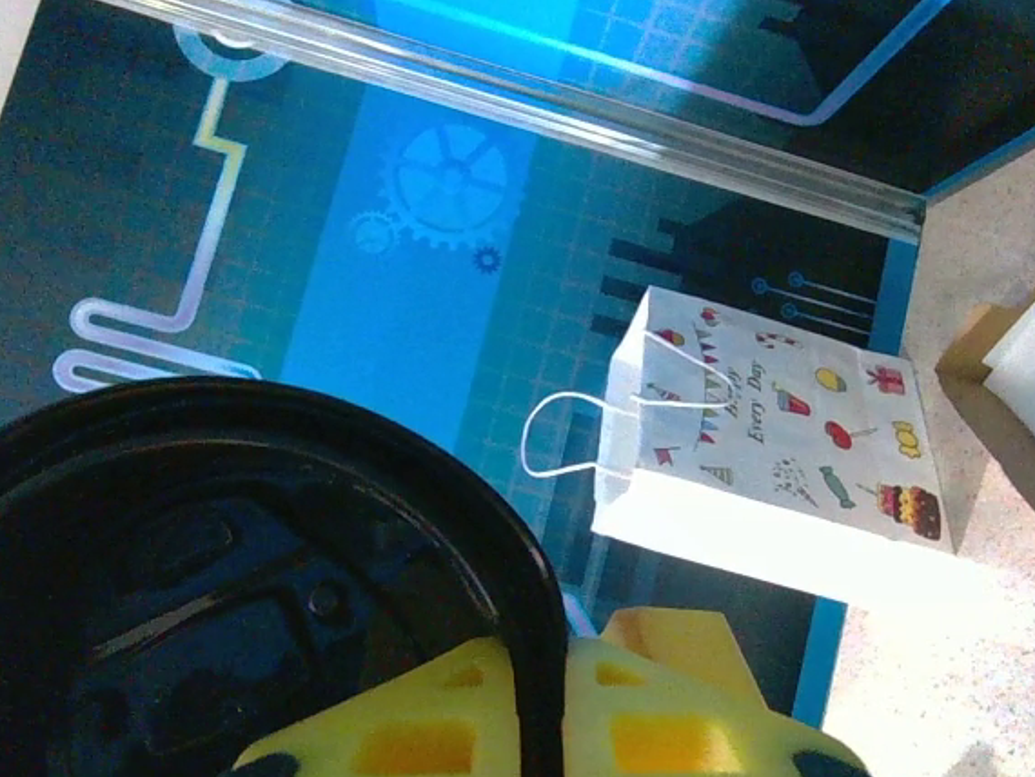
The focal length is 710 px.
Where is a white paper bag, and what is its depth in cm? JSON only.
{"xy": [765, 452], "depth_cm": 57.0}
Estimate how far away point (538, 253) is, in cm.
76.4
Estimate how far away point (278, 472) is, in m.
0.10
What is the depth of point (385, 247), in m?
0.75
